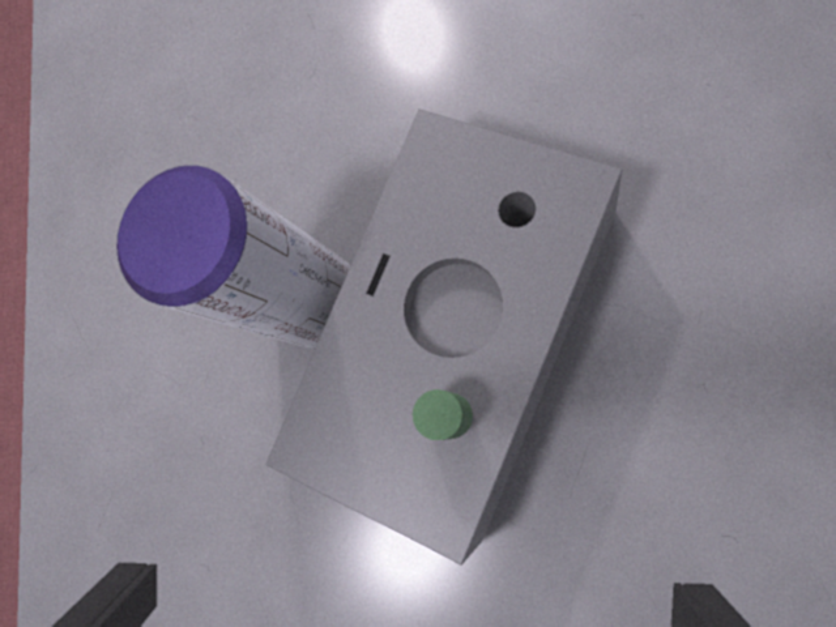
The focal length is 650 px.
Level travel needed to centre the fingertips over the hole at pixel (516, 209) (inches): 5.0
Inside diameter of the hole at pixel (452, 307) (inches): 1.7
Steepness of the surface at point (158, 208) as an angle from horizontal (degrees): 0
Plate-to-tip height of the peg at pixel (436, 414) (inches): 1.0
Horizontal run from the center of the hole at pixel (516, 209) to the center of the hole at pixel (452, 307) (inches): 2.0
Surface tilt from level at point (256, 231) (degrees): 90
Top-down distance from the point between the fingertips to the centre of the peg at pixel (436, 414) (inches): 1.7
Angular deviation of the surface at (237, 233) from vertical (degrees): 45
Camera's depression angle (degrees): 73
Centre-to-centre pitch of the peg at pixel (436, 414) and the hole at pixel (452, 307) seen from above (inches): 1.8
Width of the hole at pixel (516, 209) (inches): 0.6
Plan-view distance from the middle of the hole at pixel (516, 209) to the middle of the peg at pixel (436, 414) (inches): 3.7
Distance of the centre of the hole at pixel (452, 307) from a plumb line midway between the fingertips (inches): 3.4
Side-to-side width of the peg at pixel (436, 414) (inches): 0.8
